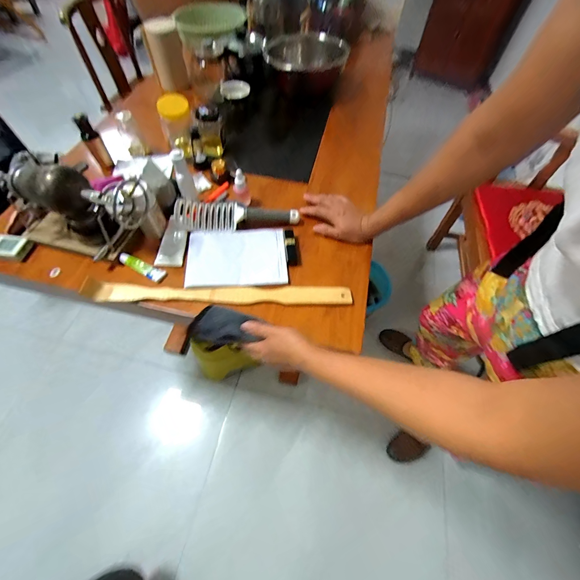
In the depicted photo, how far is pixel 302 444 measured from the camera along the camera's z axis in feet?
3.330

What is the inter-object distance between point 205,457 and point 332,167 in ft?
3.336

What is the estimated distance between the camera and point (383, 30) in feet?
3.878

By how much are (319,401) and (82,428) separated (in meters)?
0.913

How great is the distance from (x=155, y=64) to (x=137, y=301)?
0.842 m

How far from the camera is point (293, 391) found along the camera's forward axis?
112.3cm

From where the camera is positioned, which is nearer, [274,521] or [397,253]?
[274,521]

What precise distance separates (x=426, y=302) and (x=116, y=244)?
4.713 ft

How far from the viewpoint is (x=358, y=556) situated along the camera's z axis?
36.38 inches

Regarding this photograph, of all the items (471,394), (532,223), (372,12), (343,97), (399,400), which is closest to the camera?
(471,394)

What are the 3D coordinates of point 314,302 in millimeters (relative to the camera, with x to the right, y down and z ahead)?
(44, 22, 510)

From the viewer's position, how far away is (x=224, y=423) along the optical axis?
105.3 centimetres

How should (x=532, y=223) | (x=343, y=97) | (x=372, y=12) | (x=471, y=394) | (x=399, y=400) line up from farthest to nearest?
(x=372, y=12) → (x=532, y=223) → (x=343, y=97) → (x=399, y=400) → (x=471, y=394)

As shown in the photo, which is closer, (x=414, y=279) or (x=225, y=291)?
(x=225, y=291)

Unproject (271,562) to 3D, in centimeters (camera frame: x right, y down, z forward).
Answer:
(-5.9, 86.1, 89.7)

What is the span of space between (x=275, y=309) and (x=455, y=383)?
0.292 m

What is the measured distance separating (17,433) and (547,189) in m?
2.247

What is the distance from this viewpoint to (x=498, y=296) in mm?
513

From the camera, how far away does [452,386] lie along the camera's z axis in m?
0.293

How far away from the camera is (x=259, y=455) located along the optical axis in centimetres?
99.6

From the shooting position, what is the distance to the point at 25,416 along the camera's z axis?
113.8cm

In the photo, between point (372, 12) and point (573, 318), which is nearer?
point (573, 318)

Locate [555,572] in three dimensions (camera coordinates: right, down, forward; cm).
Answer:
(78.6, 83.9, 84.3)
